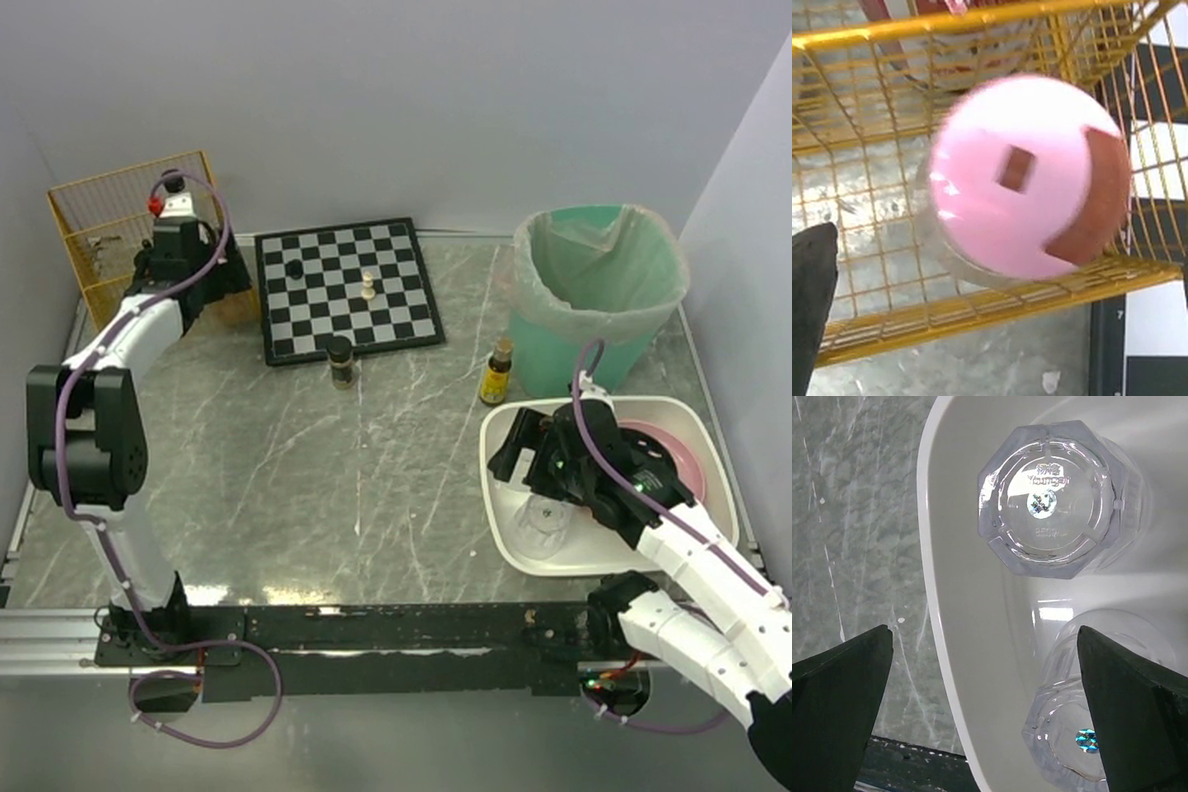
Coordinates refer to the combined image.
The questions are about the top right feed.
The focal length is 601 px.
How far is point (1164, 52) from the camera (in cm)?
28.4
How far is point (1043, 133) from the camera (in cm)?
12.0
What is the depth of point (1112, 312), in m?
0.266
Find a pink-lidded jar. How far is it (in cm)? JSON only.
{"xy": [1027, 196], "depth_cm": 11.8}
